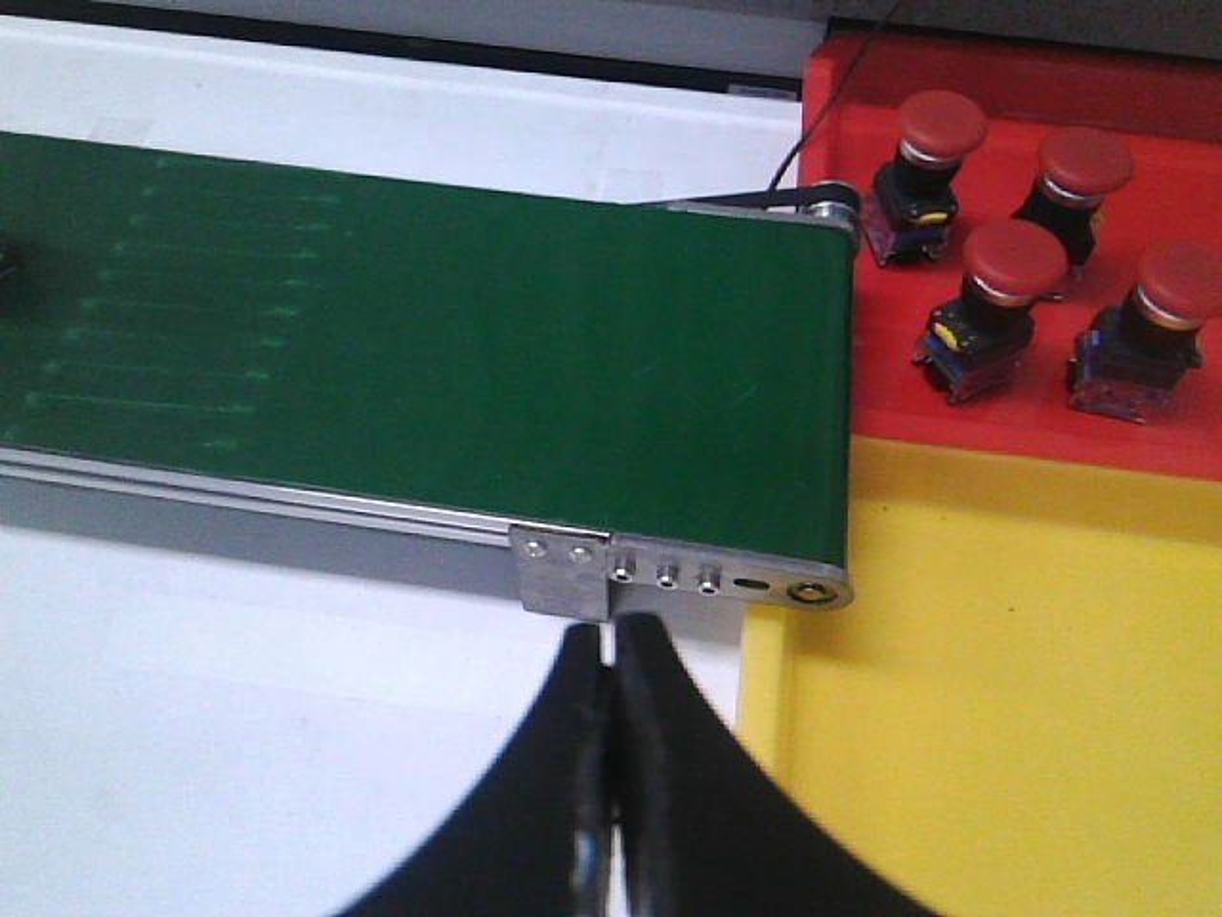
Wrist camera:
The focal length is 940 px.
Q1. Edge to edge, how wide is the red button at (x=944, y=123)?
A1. 1.4 inches

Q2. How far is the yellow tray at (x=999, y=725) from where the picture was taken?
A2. 13.4 inches

